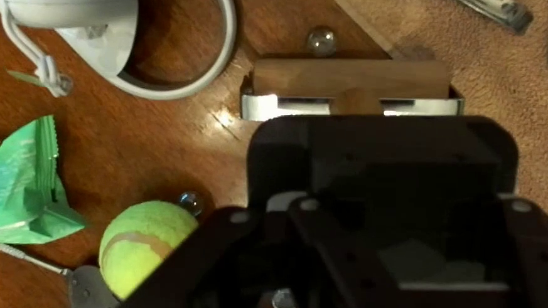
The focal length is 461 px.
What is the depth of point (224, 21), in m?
0.289
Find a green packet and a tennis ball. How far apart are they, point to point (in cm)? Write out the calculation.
Green packet: pixel (13, 182), depth ≈ 26.8 cm
Tennis ball: pixel (144, 246), depth ≈ 26.2 cm
Offset in the image plane ≈ 8.6 cm
Depth offset = 26.8 - 26.2 = 0.6 cm
Straight-line distance = √(offset in the image plane² + depth offset²) = √(8.6² + 0.6²) = 8.6 cm
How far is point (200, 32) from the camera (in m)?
0.297
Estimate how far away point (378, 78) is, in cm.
24.6
